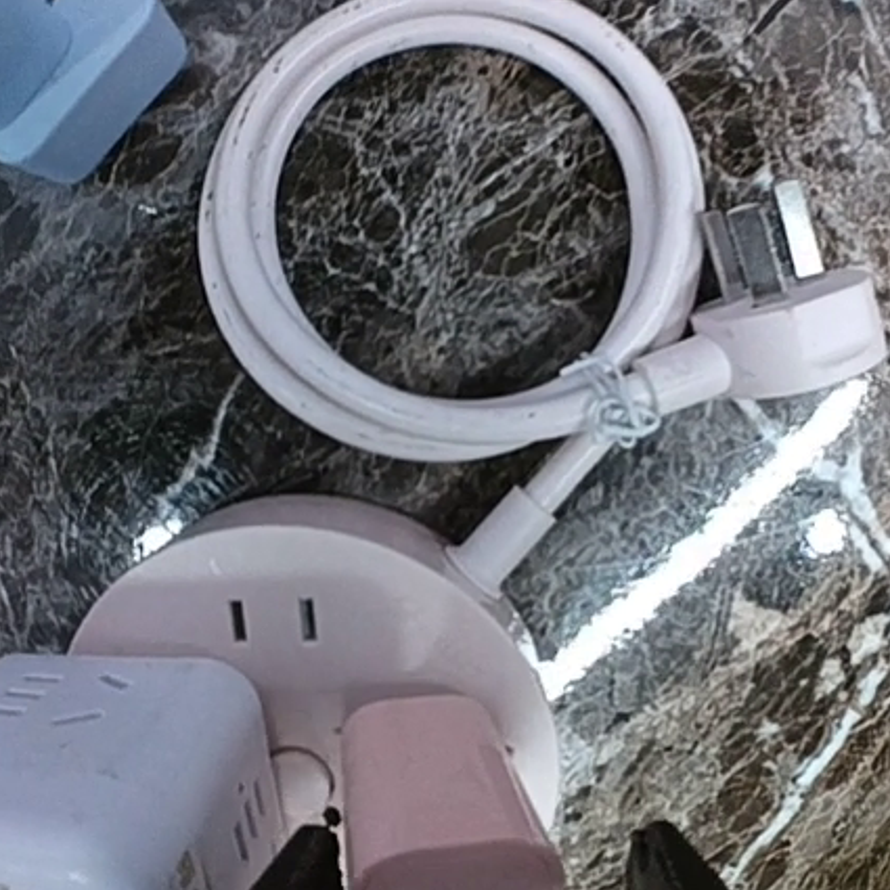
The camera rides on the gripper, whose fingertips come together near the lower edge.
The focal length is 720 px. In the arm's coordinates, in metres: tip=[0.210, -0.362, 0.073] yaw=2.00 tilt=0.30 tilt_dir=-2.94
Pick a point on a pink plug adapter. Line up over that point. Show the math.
Pink plug adapter: pixel (457, 884)
Going straight down, the gripper lands at: (496, 858)
Error right in the picture ≈ -0.006 m
Error up in the picture ≈ 0.007 m (as if seen from straight overhead; perspective puts the point's pixel below the landing spot)
Picture right, in the arm's axes = (cos(yaw), sin(yaw)) = (cos(2.00), sin(2.00)) = (-0.416, 0.909)
Picture up, in the arm's axes = (-sin(yaw), cos(yaw)) = (-0.909, -0.416)
Move = error right · picture right + error up · picture up = -0.006 · (-0.416, 0.909) + 0.007 · (-0.909, -0.416) = (-0.004, -0.008) m
Goal = tip + move = (0.210, -0.362) + (-0.004, -0.008) = (0.206, -0.370) m
Length of the move = √((-0.004)² + (-0.008)²) = 0.009 m
Already lined up (within 0.02 m)? 0.009 < 0.02, so yes
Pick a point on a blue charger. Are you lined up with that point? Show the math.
Blue charger: pixel (47, 61)
Going straight down, the gripper lands at: (496, 858)
Error right in the picture ≈ -0.077 m
Error up in the picture ≈ 0.129 m
Picture right, in the arm's axes = (cos(yaw), sin(yaw)) = (cos(2.00), sin(2.00)) = (-0.416, 0.909)
Picture up, in the arm's axes = (-sin(yaw), cos(yaw)) = (-0.909, -0.416)
Move = error right · picture right + error up · picture up = -0.077 · (-0.416, 0.909) + 0.129 · (-0.909, -0.416) = (-0.085, -0.124) m
Goal = tip + move = (0.210, -0.362) + (-0.085, -0.124) = (0.125, -0.486) m
Length of the move = √((-0.085)² + (-0.124)²) = 0.150 m
Lined up (within 0.02 m)? 0.150 ≥ 0.02, so no
